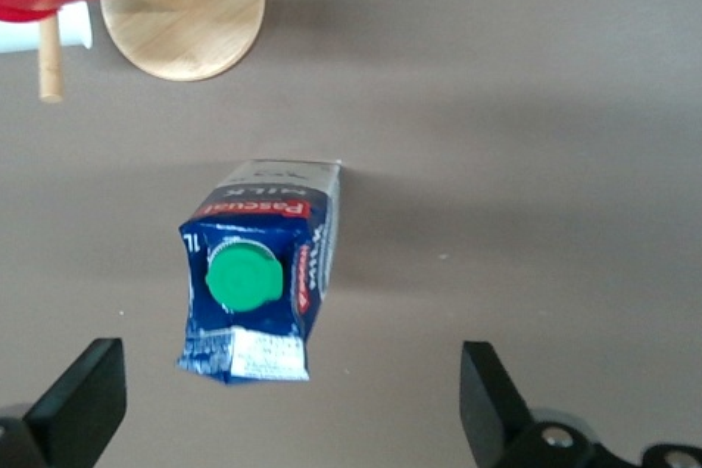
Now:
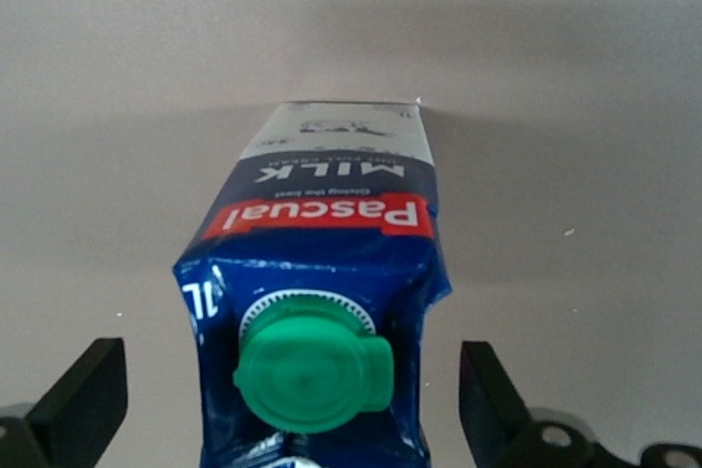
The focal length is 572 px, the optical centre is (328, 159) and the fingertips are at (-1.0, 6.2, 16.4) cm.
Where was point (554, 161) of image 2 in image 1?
[431, 205]
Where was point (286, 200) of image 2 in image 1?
[237, 202]
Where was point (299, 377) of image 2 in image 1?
[236, 280]
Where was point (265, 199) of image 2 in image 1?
[227, 202]
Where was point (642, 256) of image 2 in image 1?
[494, 275]
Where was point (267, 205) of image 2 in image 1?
[227, 204]
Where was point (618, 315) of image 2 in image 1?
[481, 318]
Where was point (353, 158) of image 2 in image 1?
[279, 186]
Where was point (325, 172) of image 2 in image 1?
[262, 192]
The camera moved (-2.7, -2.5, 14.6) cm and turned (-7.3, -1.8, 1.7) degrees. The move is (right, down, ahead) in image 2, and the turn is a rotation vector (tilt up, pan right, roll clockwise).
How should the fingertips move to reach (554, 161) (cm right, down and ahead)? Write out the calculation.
In image 1: (431, 205)
Lens distortion: small
Without the rotation = (431, 205) rotated by (7.3, 1.8, -1.7) degrees = (450, 129)
Shift in x = 450 − 554 = -104 px
Pixels from centre = 450 − 328 = 122 px
Depth = (focal length × move right − pixels from centre × move ahead) ÷ shift = (572 × (-2.7) − 122 × 14.6) ÷ (-104) = (-1544.4 − 1781.2) ÷ (-104) = -3325.6 ÷ (-104) = 32.0 cm
Right of the camera = (x − centre x) × depth ÷ focal length = (554 − 328) × 32.0 ÷ 572 = 12.6 cm
Down from the camera = (y − centre y) × depth ÷ focal length = (161 − 159) × 32.0 ÷ 572 = 0.1 cm
From the fingertips = (right, down, depth) − fingertips = (12.6, 0.1, 32.0) − (-1.0, 6.2, 16.4) = (13.6, -6.1, 15.6) cm
Between the fingers? no
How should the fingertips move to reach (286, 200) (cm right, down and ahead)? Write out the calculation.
In image 1: (237, 202)
Lens distortion: small
Without the rotation = (237, 202) rotated by (7.3, 1.8, -1.7) degrees = (256, 131)
Shift in y = 131 − 200 = -69 px
Pixels from centre = 131 − 159 = -28 px
Depth = (focal length × move down − pixels from centre × move ahead) ÷ shift = (572 × (-2.5) − (-28) × 14.6) ÷ (-69) = (-1430 − (-408.8)) ÷ (-69) = -1021.2 ÷ (-69) = 14.8 cm
Right of the camera = (x − centre x) × depth ÷ focal length = (286 − 328) × 14.8 ÷ 572 = -1.1 cm
Down from the camera = (y − centre y) × depth ÷ focal length = (200 − 159) × 14.8 ÷ 572 = 1.1 cm
From the fingertips = (right, down, depth) − fingertips = (-1.1, 1.1, 14.8) − (-1.0, 6.2, 16.4) = (-0.1, -5.1, -1.6) cm
Between the fingers? no
